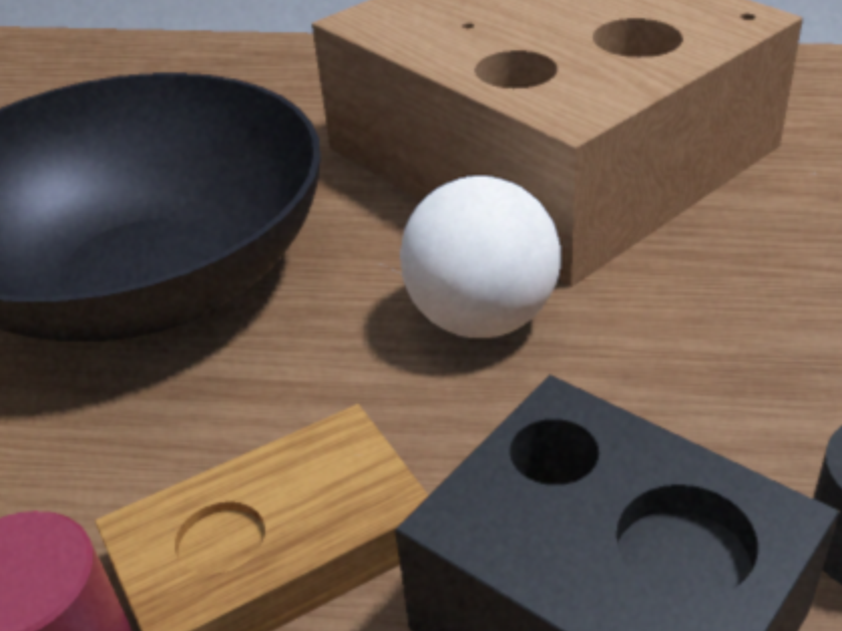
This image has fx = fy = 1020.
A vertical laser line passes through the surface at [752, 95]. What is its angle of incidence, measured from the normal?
90°.

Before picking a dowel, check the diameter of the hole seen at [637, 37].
4 cm.

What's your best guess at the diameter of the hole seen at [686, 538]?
4 cm.

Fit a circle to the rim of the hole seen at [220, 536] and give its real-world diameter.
3 cm.

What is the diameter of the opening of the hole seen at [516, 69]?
4 cm.

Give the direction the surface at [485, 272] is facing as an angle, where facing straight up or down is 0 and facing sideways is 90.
63°.

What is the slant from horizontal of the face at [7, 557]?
0°.

